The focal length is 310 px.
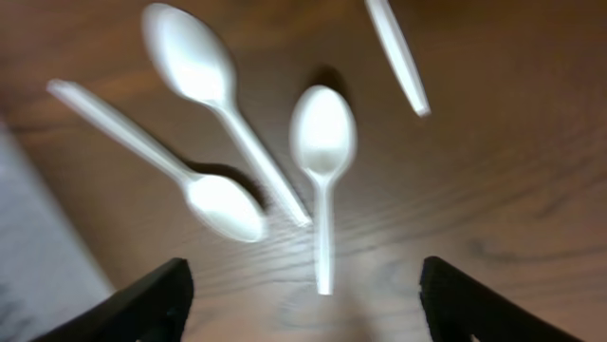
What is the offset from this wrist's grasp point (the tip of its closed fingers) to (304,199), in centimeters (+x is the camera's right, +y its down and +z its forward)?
(0.3, -1.3, 12.6)

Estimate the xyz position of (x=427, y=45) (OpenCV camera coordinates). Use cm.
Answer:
(7.5, -7.3, 18.0)

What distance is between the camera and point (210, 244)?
23.9cm

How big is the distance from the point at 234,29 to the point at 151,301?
0.16 m

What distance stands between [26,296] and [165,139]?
180 millimetres

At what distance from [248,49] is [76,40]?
4.20 inches

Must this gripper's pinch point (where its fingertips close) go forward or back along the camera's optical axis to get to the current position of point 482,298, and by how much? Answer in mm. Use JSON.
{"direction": "back", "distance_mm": 27}

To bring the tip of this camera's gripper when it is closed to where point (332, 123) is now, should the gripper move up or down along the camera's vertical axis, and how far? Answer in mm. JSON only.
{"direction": "up", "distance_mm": 64}

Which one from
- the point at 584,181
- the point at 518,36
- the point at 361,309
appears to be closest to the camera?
the point at 518,36

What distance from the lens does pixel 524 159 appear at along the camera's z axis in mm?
203

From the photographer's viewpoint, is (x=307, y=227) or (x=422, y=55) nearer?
(x=422, y=55)

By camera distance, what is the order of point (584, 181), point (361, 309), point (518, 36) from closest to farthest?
point (518, 36), point (584, 181), point (361, 309)

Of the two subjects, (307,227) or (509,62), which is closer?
(509,62)

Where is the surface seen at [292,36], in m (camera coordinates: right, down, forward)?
(-0.005, -0.079, 0.182)

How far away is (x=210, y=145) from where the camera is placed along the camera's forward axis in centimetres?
20.9

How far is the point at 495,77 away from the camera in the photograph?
0.18 metres

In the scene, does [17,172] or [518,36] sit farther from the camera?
[17,172]

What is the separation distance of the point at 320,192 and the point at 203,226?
9.3 cm

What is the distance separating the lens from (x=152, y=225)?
0.23 m

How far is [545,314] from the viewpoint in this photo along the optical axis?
0.819 feet

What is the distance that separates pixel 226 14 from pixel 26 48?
130mm

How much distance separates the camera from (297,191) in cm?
21.9

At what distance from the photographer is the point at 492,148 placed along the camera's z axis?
201 millimetres

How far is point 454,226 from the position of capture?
0.733 feet

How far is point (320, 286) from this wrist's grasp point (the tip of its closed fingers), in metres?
0.17

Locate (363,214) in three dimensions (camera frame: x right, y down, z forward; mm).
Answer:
(46, 32, 223)

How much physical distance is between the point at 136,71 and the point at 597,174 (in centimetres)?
31.0
